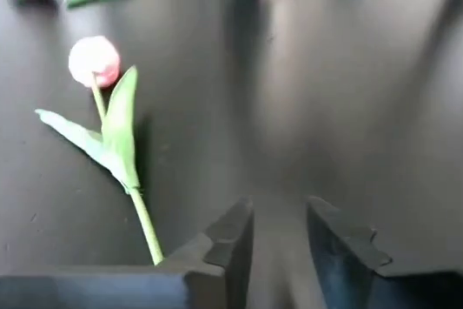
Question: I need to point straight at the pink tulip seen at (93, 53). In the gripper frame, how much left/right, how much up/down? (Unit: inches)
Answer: Left: 5.2 inches; up: 2.3 inches

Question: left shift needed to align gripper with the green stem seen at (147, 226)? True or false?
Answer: True

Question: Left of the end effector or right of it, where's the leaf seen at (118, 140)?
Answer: Left

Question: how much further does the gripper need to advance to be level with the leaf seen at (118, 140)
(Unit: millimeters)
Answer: 65 millimeters

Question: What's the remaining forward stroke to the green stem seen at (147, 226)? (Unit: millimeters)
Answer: 28 millimeters

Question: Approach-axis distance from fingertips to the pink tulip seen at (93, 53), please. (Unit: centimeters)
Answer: 12.8 centimeters

